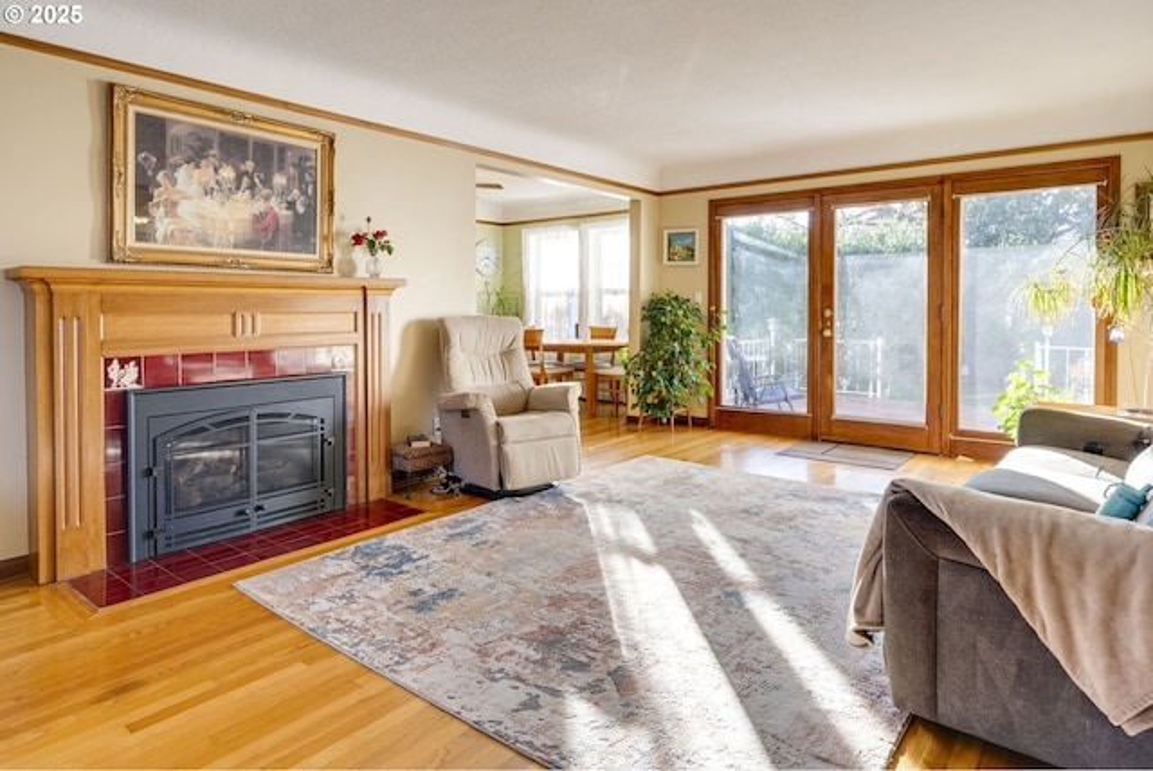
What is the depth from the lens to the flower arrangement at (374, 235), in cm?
422.3
